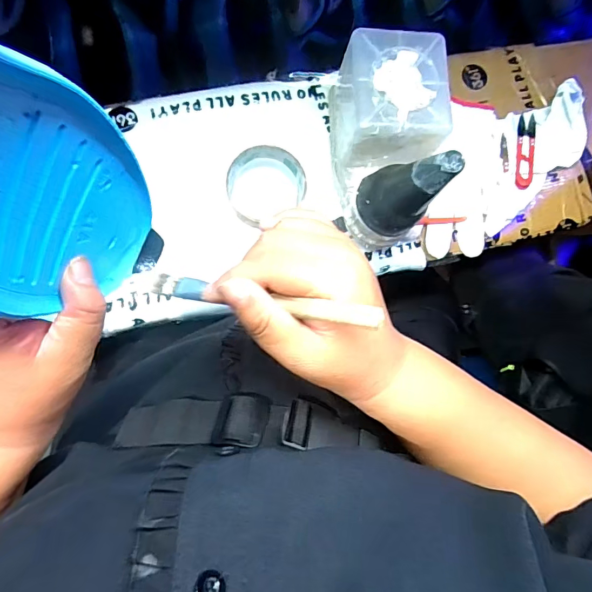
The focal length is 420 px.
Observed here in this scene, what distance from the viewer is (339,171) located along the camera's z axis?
18.61 inches

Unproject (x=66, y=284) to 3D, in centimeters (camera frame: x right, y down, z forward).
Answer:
(-11.8, -0.6, 21.8)

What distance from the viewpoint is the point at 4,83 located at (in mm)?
143

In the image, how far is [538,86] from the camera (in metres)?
0.55

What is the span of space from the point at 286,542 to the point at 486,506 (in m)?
0.09

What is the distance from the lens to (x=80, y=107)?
0.18m

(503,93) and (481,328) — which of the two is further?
(481,328)

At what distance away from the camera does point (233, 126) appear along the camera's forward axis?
486 mm

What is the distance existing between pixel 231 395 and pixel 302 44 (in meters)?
0.46

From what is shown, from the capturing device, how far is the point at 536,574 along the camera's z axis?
0.530 ft

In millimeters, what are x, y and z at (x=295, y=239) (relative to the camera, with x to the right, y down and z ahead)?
(0, -30, 225)

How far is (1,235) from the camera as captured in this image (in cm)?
17.3

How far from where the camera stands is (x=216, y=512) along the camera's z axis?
7.09 inches

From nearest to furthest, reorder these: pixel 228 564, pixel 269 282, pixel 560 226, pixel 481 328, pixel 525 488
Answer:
pixel 228 564 → pixel 269 282 → pixel 525 488 → pixel 560 226 → pixel 481 328

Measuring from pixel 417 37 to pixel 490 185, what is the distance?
0.18 metres

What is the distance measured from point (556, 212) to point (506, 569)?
0.49 m

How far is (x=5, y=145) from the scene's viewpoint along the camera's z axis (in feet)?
0.52

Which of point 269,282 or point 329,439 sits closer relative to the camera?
point 269,282

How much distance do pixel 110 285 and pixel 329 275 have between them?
0.453 ft

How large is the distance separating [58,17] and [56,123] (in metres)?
0.46

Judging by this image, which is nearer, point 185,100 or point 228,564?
point 228,564

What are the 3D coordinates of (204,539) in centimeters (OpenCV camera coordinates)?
(-3.7, 9.9, 17.3)

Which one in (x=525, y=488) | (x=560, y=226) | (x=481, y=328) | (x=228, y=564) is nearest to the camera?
(x=228, y=564)
